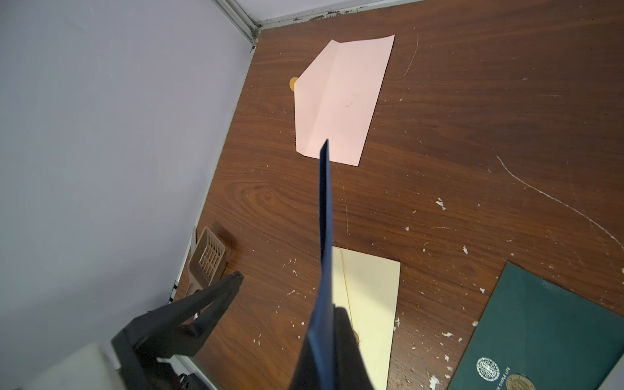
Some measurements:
### Let me know the depth of the surface at x=157, y=30. Answer in a sentence.
I'd say 0.46 m.

### what is distance of the surface at x=508, y=19 to the camera
Tell me briefly.
About 0.31 m from the camera.

### Which one is more distant from the lens: the surface at x=487, y=315 or the surface at x=340, y=14? Answer in a sentence.
The surface at x=340, y=14 is the farther one.

### Which object has the greater depth, the surface at x=65, y=282 or the surface at x=258, y=17? Answer in a sentence.
The surface at x=258, y=17 lies farther out.

### If I'm looking through this camera, how far away is the surface at x=224, y=222? Tell me briefly.
Maybe 0.51 m.

### I need the actual distance from the surface at x=224, y=222 to the surface at x=340, y=14, not the on-screen one. Tell me briefly.
About 0.50 m.

